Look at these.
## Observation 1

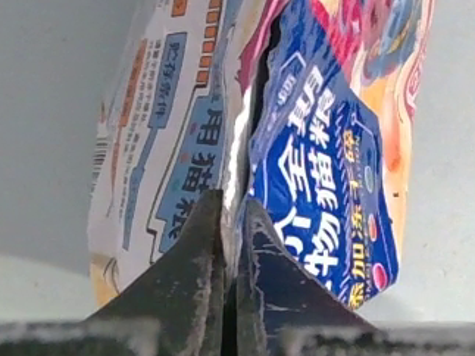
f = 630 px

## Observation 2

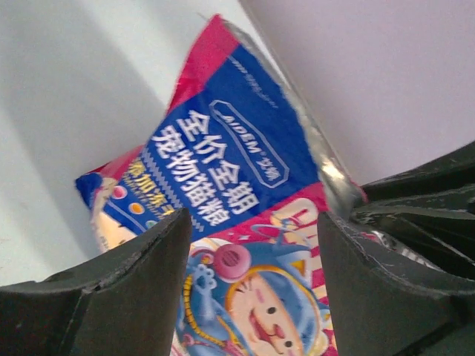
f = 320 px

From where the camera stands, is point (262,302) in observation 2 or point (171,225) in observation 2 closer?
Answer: Pretty sure it's point (171,225) in observation 2.
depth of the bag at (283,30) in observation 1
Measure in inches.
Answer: It's roughly 5.5 inches from the lens.
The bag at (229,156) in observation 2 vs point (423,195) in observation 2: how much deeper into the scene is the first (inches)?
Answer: Around 2.1 inches, I think.
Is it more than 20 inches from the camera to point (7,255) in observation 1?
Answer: no
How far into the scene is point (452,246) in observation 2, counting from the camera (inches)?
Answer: Point (452,246) in observation 2 sits about 6.5 inches away.
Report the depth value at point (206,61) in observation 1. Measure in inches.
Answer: Close to 6.9 inches.
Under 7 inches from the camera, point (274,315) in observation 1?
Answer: yes
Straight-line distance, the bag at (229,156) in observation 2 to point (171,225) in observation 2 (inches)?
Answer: I'd say 4.2 inches.
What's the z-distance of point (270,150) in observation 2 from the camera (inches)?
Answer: 8.2 inches, roughly.
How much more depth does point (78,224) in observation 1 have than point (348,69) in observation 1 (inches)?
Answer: The gap is 8.2 inches.
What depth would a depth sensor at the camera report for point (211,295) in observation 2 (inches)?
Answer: Roughly 10.5 inches.
